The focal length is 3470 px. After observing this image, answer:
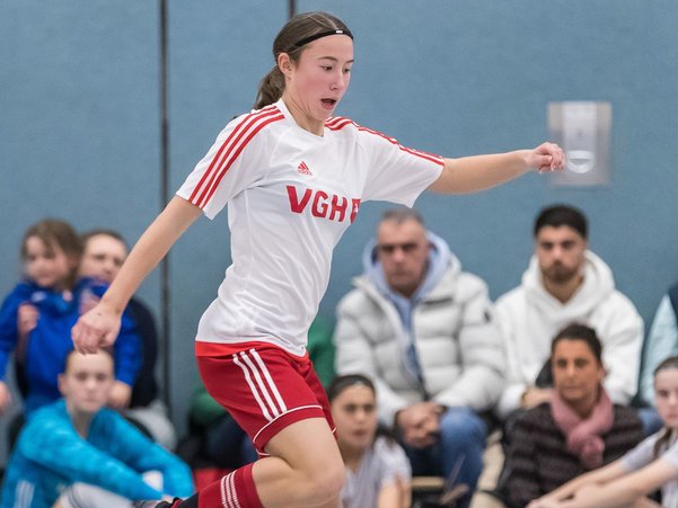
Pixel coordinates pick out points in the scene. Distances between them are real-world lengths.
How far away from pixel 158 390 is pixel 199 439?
0.93 meters

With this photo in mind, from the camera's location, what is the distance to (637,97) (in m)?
20.4

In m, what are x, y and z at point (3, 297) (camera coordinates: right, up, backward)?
(-1.95, -0.25, -20.09)

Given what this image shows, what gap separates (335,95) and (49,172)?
1036 centimetres

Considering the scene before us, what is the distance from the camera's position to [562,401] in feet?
53.9

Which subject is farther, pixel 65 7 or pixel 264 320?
pixel 65 7

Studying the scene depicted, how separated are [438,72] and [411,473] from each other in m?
3.99

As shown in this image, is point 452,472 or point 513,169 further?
point 452,472

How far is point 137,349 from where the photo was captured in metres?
18.4

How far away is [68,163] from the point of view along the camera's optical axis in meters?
20.4

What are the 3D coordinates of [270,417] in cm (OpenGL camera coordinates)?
(-20, -47, -1001)

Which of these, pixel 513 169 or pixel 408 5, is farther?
pixel 408 5

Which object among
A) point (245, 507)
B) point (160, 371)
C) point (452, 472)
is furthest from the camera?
point (160, 371)

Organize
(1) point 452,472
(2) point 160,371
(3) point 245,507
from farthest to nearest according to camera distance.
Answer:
(2) point 160,371 → (1) point 452,472 → (3) point 245,507

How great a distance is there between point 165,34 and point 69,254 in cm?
261

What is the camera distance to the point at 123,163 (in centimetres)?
2040

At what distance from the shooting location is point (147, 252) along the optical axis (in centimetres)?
990

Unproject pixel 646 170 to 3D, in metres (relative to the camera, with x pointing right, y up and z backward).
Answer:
(1.80, 0.49, -20.29)

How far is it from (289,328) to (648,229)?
33.2 feet

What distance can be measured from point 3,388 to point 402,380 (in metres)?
2.14

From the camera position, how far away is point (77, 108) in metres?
20.5

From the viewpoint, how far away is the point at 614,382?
17.8 m

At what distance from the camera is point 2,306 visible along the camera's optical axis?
18.3m
